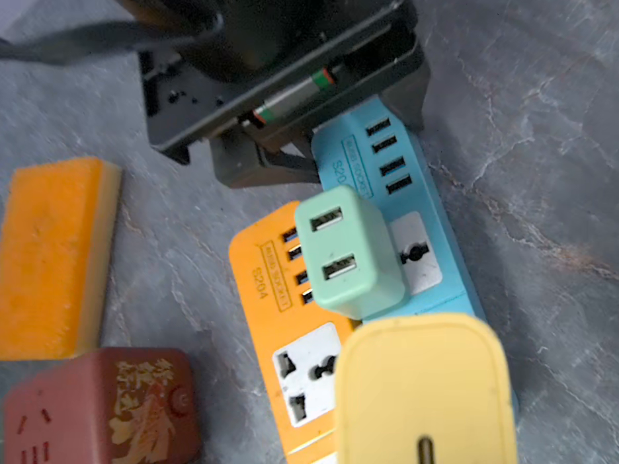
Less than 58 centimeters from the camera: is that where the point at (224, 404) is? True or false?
true
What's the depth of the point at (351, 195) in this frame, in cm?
16.6
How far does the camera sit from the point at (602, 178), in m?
0.184
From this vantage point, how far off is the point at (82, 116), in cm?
36.3
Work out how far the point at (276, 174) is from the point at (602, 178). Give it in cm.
15.0
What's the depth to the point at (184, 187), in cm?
30.4
